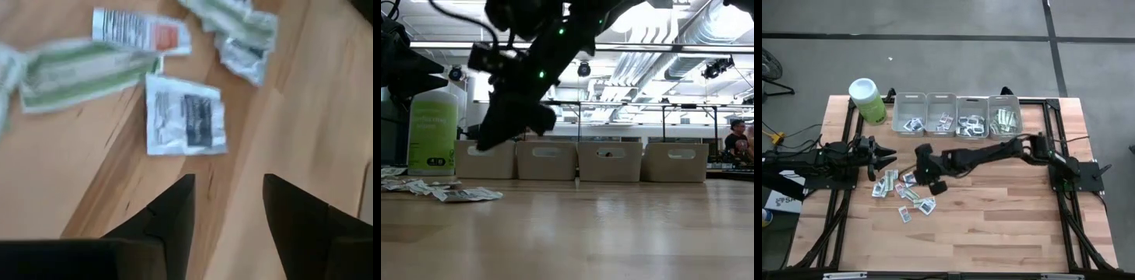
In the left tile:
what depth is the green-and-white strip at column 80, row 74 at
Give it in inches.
5.5 in
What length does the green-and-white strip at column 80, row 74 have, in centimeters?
7.4 cm
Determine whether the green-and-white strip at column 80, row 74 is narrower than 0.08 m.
yes
